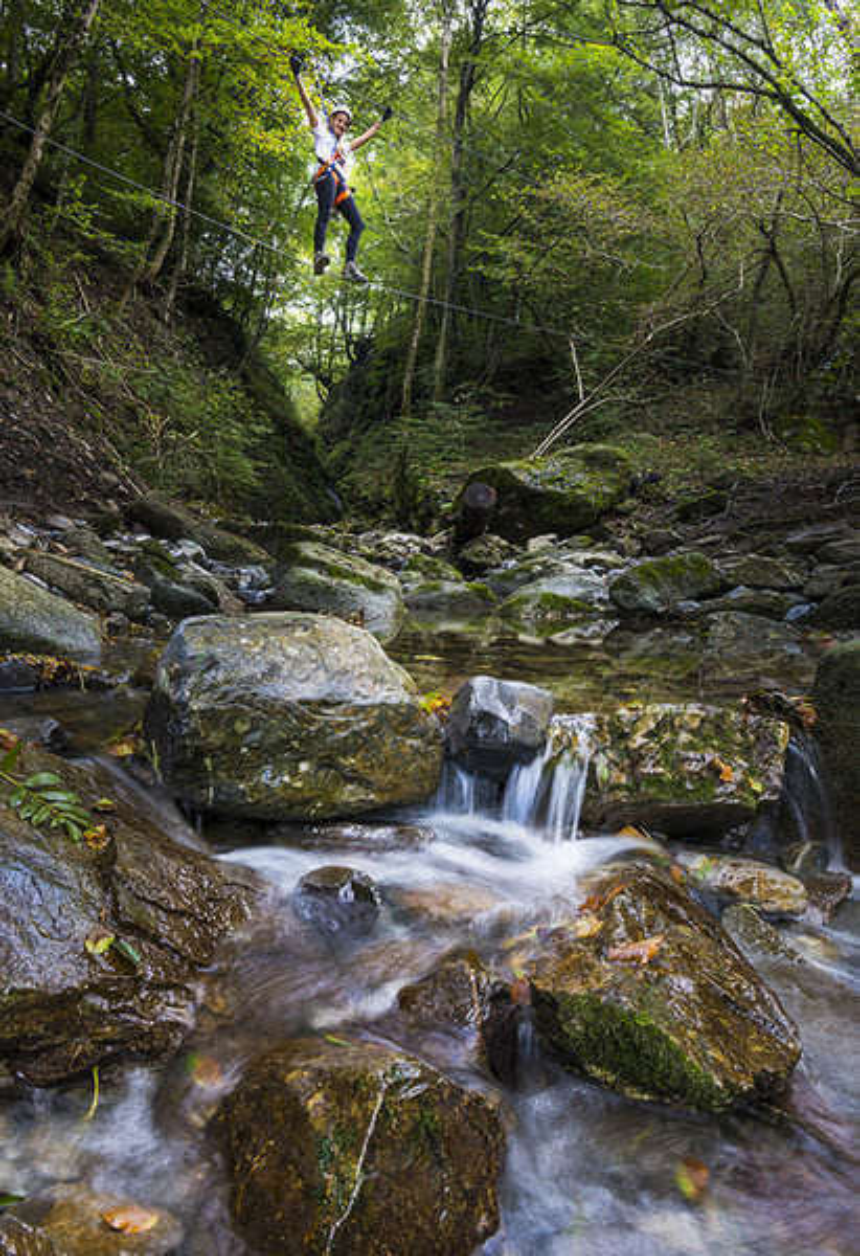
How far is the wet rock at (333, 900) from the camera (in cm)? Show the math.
Edges: (295, 900), (381, 900)
Actual span ≈ 34.6 cm
Span in the image = 381 - 295 = 86 px
Focal length ≈ 670 px
Depth = focal length · actual span / span in the image = 670 · 34.6 / 86 = 269.6 cm
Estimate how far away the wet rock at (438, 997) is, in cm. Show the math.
Edges: (399, 993), (489, 993)
Actual span ≈ 30.4 cm
Span in the image = 489 - 399 = 90 px
Depth = focal length · actual span / span in the image = 670 · 30.4 / 90 = 226.3 cm
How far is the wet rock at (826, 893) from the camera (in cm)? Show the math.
Edges: (829, 871), (829, 920)
Actual span ≈ 22.8 cm
Span in the image = 920 - 871 = 49 px
Depth = focal length · actual span / span in the image = 670 · 22.8 / 49 = 311.8 cm
